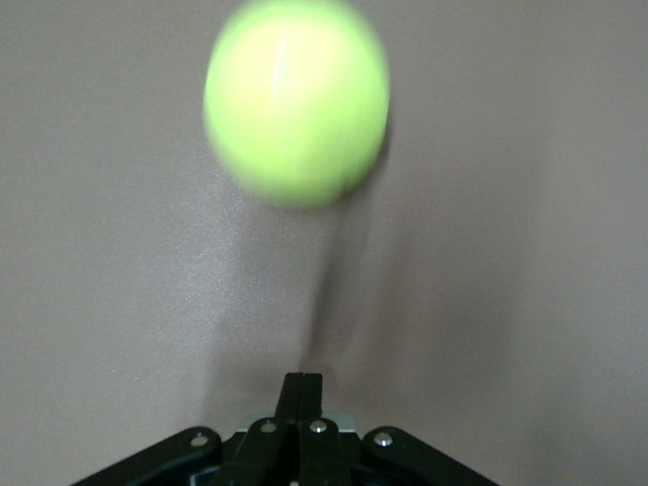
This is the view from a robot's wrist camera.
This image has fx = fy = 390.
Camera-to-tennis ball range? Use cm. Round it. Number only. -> 14
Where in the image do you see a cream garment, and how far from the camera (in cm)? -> Not in the image
